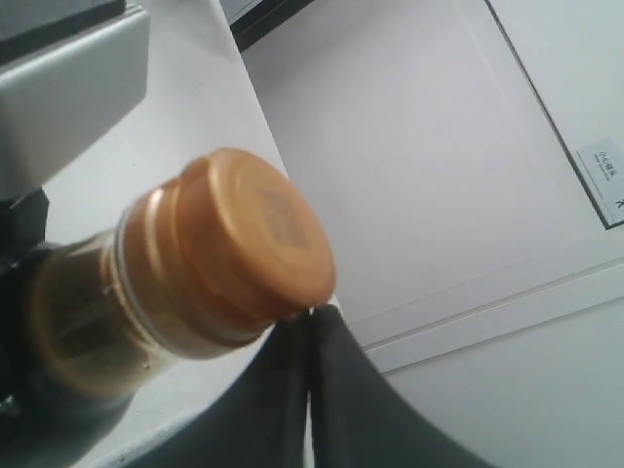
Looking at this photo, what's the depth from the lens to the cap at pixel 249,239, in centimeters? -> 9.2 centimeters
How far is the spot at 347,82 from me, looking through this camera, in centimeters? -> 106.9 centimeters
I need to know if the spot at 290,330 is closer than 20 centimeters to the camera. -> yes
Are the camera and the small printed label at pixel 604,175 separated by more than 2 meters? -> no
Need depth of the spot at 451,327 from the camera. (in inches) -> 37.5 inches
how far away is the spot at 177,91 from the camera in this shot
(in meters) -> 0.543 meters
